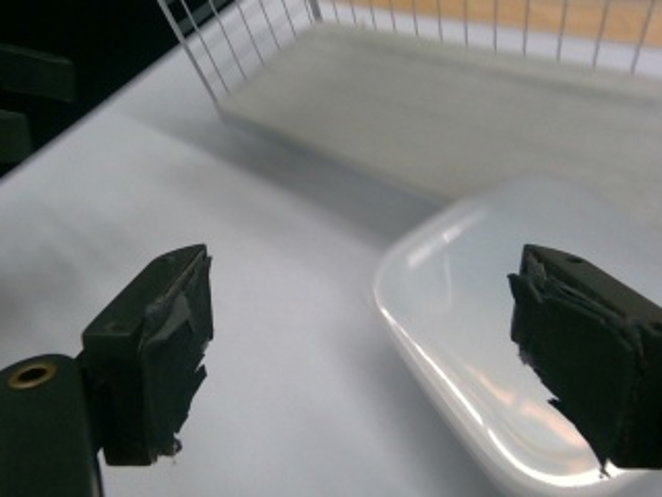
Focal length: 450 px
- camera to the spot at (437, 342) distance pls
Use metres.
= 0.182
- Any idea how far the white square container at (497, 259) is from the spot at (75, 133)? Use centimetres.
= 49.0
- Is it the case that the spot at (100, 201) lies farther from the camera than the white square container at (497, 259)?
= Yes
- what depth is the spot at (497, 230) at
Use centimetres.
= 20.5
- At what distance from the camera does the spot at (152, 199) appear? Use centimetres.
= 39.4
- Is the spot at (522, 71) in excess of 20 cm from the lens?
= Yes
